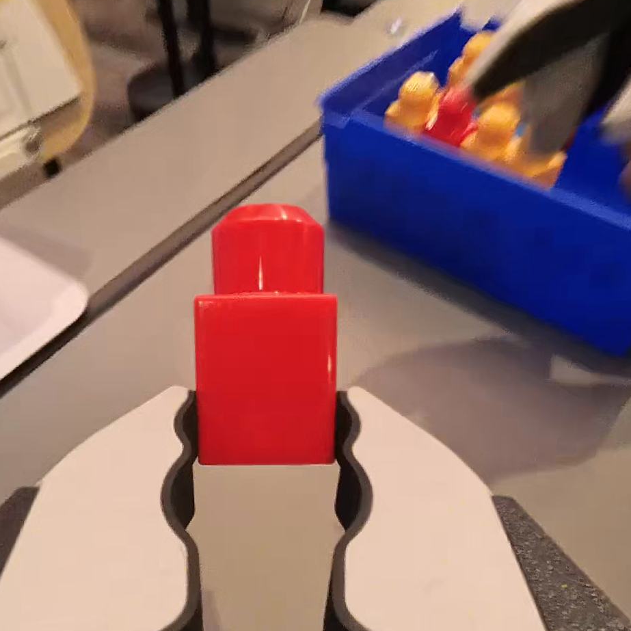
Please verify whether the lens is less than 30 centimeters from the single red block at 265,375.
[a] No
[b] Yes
[b] Yes
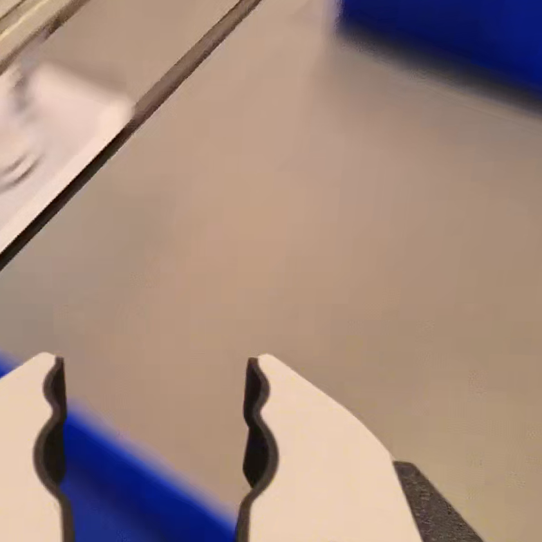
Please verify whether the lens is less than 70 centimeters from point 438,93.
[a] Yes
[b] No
[a] Yes
